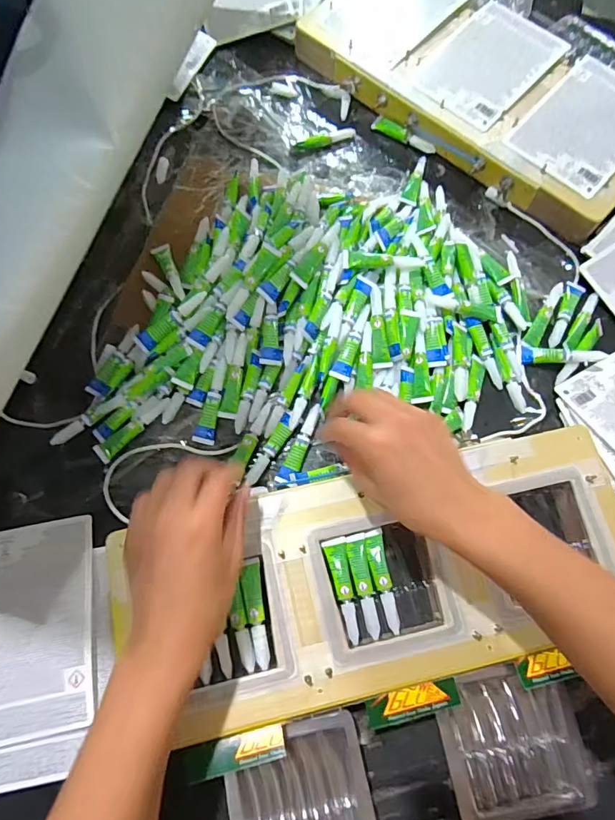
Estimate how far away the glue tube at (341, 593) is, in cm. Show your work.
Opposite edges: (332, 539), (351, 647)
Real size ≈ 8.9 cm
Size in the image = sqrt((351 - 332)^2 + (647 - 539)^2) = 110 px
Focal length ≈ 470 px
Depth = focal length * real size / size in the image = 470 * 8.9 / 110 = 38.0 cm
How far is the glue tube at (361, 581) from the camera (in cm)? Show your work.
Opposite edges: (354, 534), (372, 640)
Real size ≈ 8.7 cm
Size in the image = sqrt((372 - 354)^2 + (640 - 534)^2) = 108 px
Depth = focal length * real size / size in the image = 470 * 8.7 / 108 = 37.9 cm
